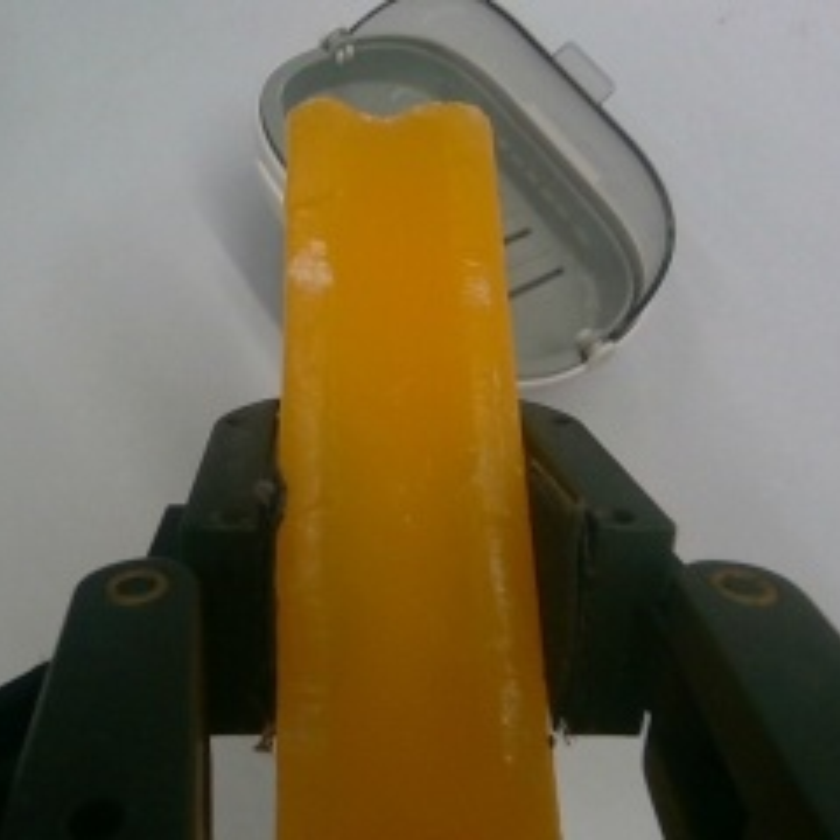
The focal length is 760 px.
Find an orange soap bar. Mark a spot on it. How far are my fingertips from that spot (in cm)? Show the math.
Where the fingertips would meet: at (387, 463), depth ≈ 11.2 cm
Orange soap bar: at (404, 488), depth ≈ 8.5 cm
Forward = object depth - fingertip depth = 8.5 - 11.2 = -2.7 cm
Right of the fingertips ≈ 0.0 cm
Down from the fingertips ≈ 0.1 cm
Straight-line distance = √(forward² + right² + down²) = √((-2.7)² + 0.0² + 0.1²) = 2.7 cm
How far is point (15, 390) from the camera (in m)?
0.25
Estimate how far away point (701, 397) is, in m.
0.25
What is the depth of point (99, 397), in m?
0.25
